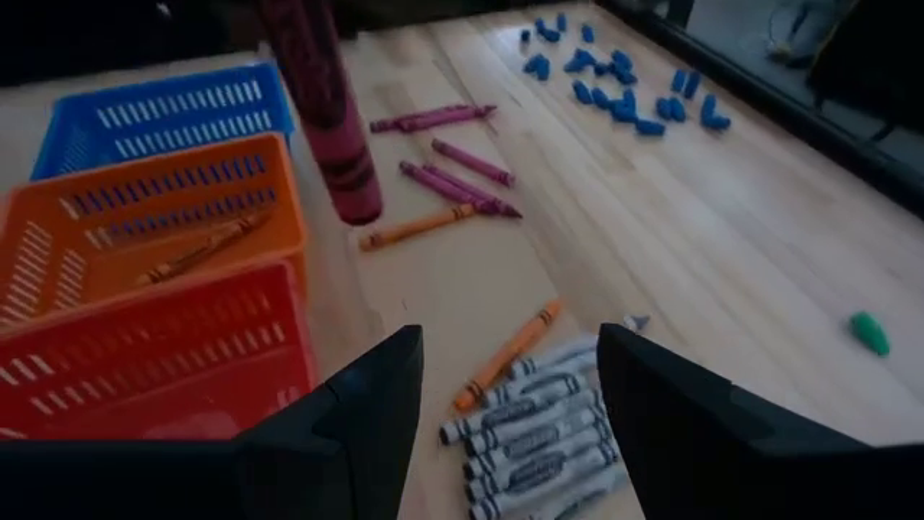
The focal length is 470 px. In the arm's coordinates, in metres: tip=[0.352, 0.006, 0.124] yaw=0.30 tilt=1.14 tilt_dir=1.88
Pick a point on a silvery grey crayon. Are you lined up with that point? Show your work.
Silvery grey crayon: at (563, 471)
Spot straight below the gripper: (494, 512)
Offset right in the image ≈ 0.033 m
Offset up in the image ≈ 0.018 m
Image right, in the arm's axes = (cos(yaw), sin(yaw)) = (cos(0.30), sin(0.30)) = (0.955, 0.296)
Image up, in the arm's axes = (-sin(yaw), cos(yaw)) = (-0.296, 0.955)
Move = offset right × image right + offset up × image up = 0.033 × (0.955, 0.296) + 0.018 × (-0.296, 0.955) = (0.026, 0.027) m
Target = tip + move = (0.352, 0.006) + (0.026, 0.027) = (0.378, 0.033) m
Distance to move = √(0.026² + 0.027²) = 0.037 m
Lined up (within 0.02 m)? 0.037 ≥ 0.02, so no
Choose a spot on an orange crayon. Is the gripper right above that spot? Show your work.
Orange crayon: at (534, 330)
Spot straight below the gripper: (494, 512)
Offset right in the image ≈ 0.026 m
Offset up in the image ≈ 0.097 m
Image right, in the arm's axes = (cos(yaw), sin(yaw)) = (cos(0.30), sin(0.30)) = (0.955, 0.296)
Image up, in the arm's axes = (-sin(yaw), cos(yaw)) = (-0.296, 0.955)
Move = offset right × image right + offset up × image up = 0.026 × (0.955, 0.296) + 0.097 × (-0.296, 0.955) = (-0.004, 0.100) m
Target = tip + move = (0.352, 0.006) + (-0.004, 0.100) = (0.348, 0.106) m
Distance to move = √((-0.004)² + 0.100²) = 0.100 m
Lined up (within 0.02 m)? 0.100 ≥ 0.02, so no
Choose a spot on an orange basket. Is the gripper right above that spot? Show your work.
Orange basket: at (101, 223)
Spot straight below the gripper: (494, 512)
Offset right in the image ≈ -0.242 m
Offset up in the image ≈ 0.155 m
Image right, in the arm's axes = (cos(yaw), sin(yaw)) = (cos(0.30), sin(0.30)) = (0.955, 0.296)
Image up, in the arm's axes = (-sin(yaw), cos(yaw)) = (-0.296, 0.955)
Move = offset right × image right + offset up × image up = -0.242 × (0.955, 0.296) + 0.155 × (-0.296, 0.955) = (-0.277, 0.076) m
Target = tip + move = (0.352, 0.006) + (-0.277, 0.076) = (0.075, 0.082) m
Distance to move = √((-0.277)² + 0.076²) = 0.287 m
Lined up (within 0.02 m)? 0.287 ≥ 0.02, so no
